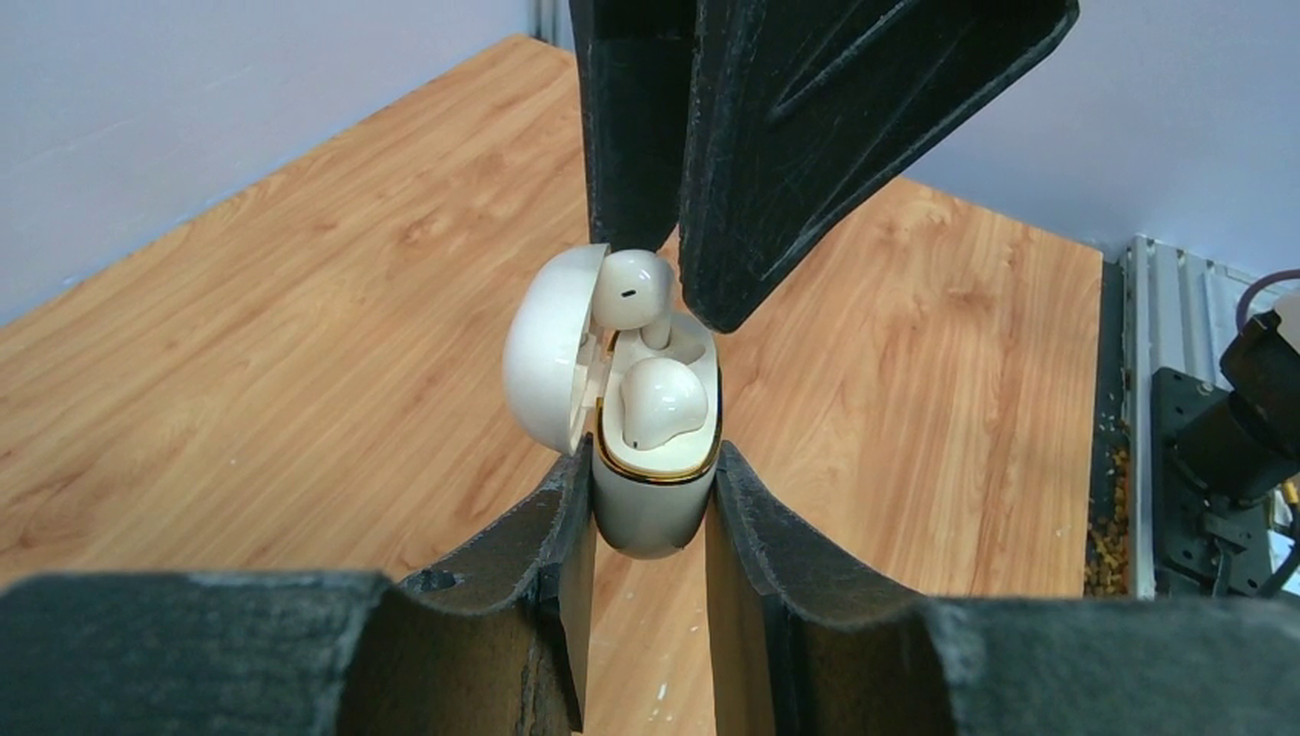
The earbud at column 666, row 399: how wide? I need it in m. Something like 0.014 metres.
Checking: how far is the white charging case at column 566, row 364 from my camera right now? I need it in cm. Around 10.2 centimetres.
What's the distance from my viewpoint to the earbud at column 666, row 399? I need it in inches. Around 4.3 inches.
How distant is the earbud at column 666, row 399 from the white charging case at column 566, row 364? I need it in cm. I get 1.8 centimetres.
